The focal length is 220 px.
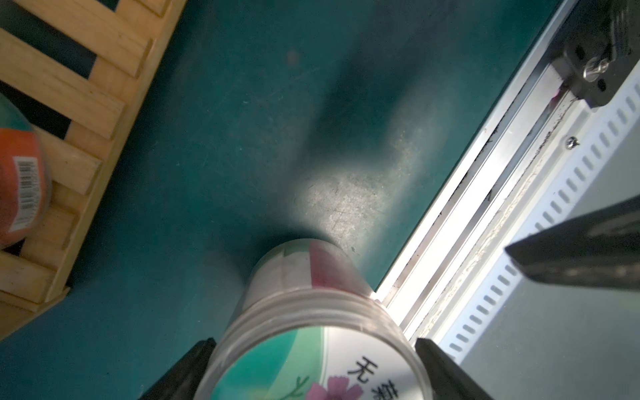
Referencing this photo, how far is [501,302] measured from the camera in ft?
0.72

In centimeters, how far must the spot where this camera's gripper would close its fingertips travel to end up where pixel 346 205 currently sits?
9.5

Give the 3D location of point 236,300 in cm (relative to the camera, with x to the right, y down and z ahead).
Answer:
(-5.8, 5.8, 16.7)

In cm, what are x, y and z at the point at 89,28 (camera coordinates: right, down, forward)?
(-10.6, -8.3, 10.5)

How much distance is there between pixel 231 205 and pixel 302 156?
0.06m

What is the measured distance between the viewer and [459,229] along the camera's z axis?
19.2cm

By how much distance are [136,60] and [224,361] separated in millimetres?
135

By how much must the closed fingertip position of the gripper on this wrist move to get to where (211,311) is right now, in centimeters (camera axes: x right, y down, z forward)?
(-7.6, 1.4, 7.0)

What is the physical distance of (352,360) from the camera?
75mm

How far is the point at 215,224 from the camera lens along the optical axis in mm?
152

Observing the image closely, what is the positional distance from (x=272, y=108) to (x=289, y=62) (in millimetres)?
27

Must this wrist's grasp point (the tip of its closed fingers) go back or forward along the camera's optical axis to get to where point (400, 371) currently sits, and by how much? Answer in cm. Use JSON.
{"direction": "back", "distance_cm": 2.1}

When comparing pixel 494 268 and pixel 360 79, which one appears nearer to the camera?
pixel 360 79

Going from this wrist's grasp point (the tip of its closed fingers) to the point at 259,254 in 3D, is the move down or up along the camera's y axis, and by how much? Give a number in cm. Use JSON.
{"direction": "up", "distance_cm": 2.6}

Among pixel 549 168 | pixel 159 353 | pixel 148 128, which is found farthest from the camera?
pixel 549 168

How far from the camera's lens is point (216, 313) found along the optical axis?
16.6 centimetres

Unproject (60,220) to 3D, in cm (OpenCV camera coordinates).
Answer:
(-13.5, 0.1, 11.9)

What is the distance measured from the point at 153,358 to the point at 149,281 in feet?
0.19

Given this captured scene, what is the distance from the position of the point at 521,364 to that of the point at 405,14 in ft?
1.11

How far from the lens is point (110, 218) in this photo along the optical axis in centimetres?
13.9

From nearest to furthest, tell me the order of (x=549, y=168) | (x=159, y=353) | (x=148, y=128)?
(x=148, y=128), (x=159, y=353), (x=549, y=168)

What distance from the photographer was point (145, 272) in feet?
0.49

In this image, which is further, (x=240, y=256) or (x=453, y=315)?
(x=453, y=315)

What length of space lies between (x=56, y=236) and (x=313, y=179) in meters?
0.15

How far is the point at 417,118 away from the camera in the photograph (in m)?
0.16

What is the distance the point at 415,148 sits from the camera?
16.8 cm

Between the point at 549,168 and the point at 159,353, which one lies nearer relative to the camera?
the point at 159,353
